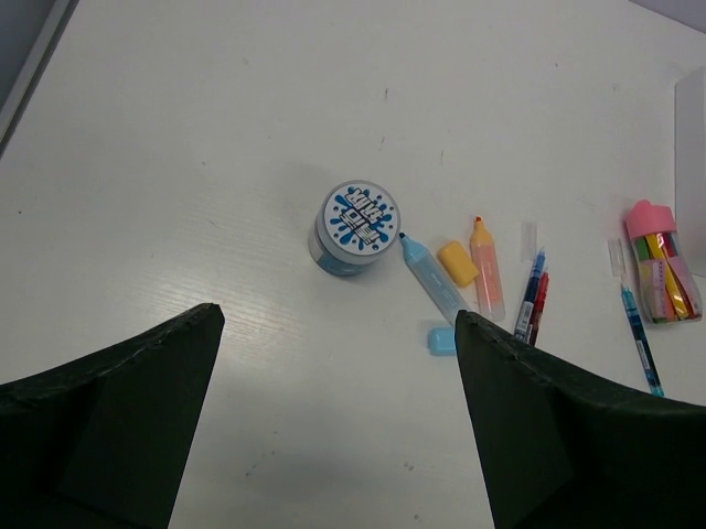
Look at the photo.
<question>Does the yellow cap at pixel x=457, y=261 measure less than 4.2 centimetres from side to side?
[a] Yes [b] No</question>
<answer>[a]</answer>
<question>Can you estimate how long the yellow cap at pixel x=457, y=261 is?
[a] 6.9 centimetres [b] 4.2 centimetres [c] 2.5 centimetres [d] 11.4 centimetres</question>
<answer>[b]</answer>
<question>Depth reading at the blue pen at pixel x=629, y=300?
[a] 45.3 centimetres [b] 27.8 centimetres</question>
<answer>[a]</answer>
